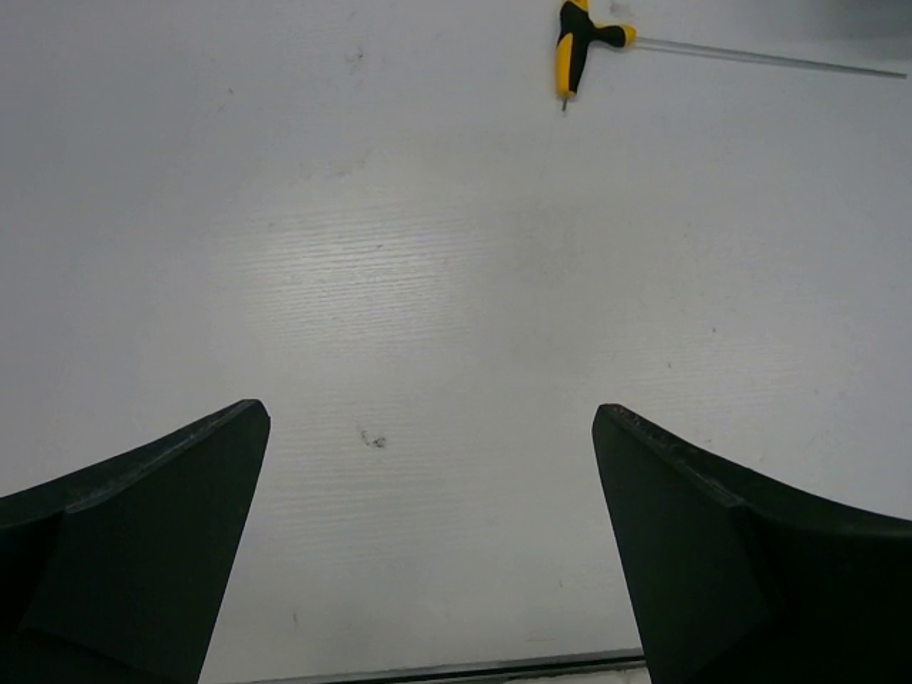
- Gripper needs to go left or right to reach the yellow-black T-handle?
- My answer: right.
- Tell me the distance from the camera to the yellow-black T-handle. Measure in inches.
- The camera is 15.2 inches from the yellow-black T-handle.
